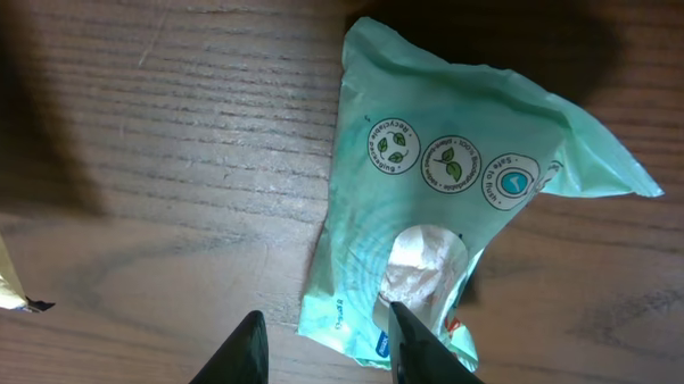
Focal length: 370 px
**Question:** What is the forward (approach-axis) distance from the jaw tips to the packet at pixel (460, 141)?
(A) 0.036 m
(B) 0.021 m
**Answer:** B

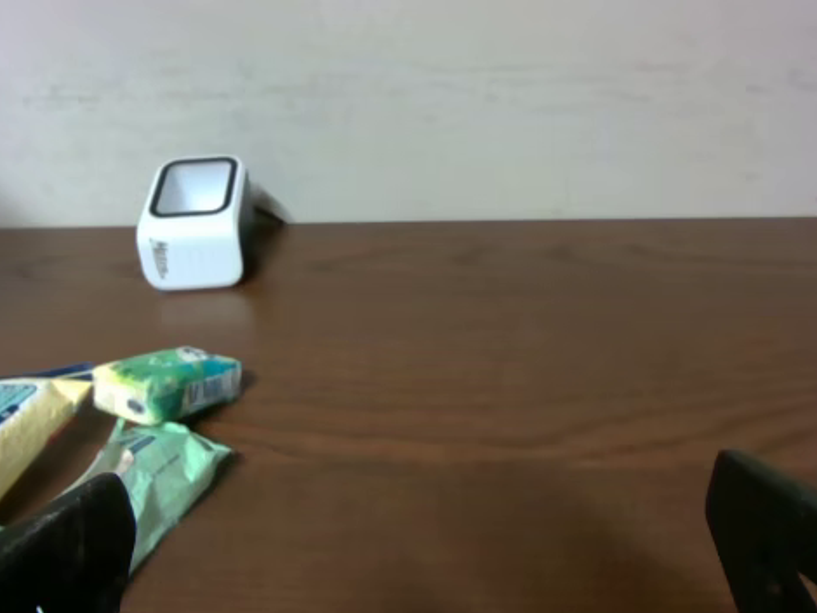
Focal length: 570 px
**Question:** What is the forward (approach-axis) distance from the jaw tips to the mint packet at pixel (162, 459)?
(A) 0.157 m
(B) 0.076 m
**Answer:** A

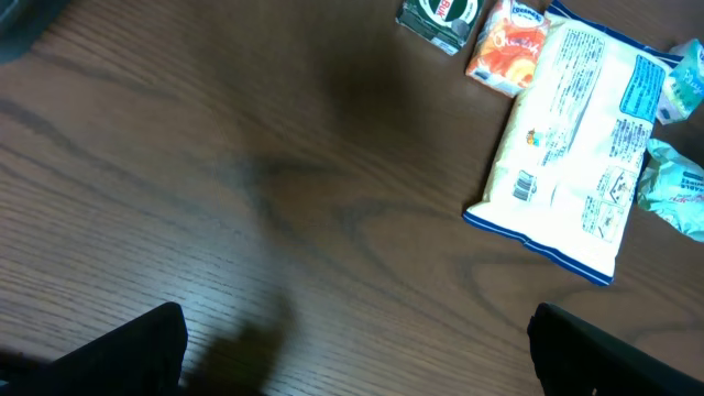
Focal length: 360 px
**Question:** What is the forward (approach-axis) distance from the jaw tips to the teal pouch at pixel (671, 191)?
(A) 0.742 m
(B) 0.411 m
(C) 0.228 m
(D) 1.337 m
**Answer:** C

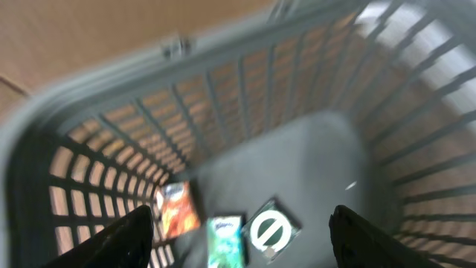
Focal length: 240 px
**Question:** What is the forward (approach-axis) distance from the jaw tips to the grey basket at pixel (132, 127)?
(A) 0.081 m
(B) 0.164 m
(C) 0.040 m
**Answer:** B

